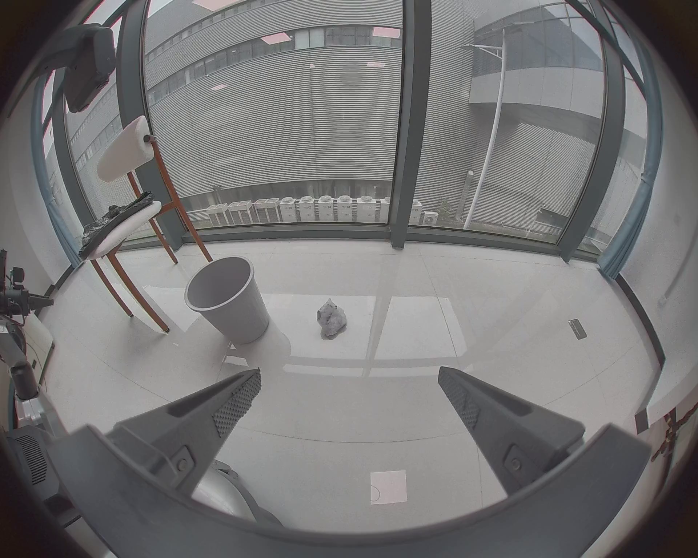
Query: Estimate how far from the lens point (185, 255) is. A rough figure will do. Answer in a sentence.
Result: Measured from the camera, point (185, 255) is 96 cm away.
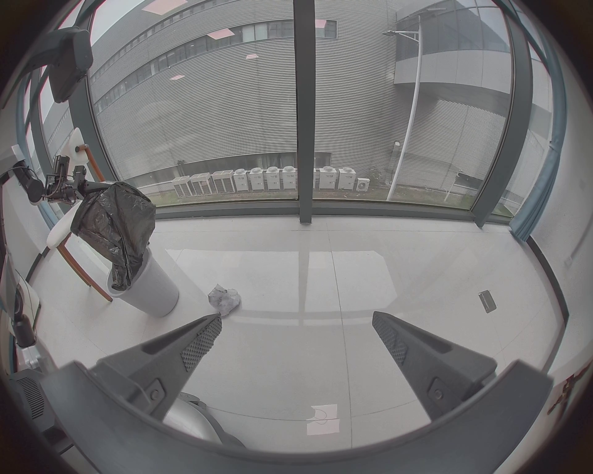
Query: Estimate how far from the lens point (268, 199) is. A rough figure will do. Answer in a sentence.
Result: Measured from the camera, point (268, 199) is 96 cm away.
